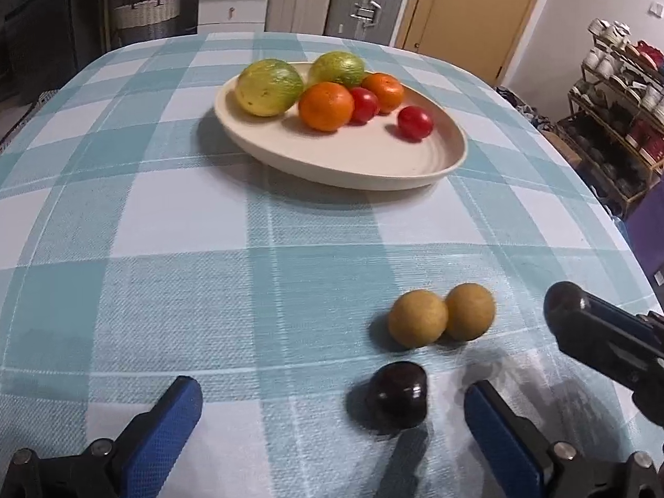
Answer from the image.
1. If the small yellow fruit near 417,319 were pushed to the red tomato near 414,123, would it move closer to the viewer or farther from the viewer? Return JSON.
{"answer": "farther"}
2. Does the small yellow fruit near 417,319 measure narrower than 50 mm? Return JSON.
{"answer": true}
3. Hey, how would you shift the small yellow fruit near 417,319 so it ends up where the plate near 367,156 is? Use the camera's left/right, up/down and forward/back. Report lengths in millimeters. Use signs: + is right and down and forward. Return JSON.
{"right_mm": -9, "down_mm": -109, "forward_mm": 92}
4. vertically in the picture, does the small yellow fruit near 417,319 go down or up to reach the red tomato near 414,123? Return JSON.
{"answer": "up"}
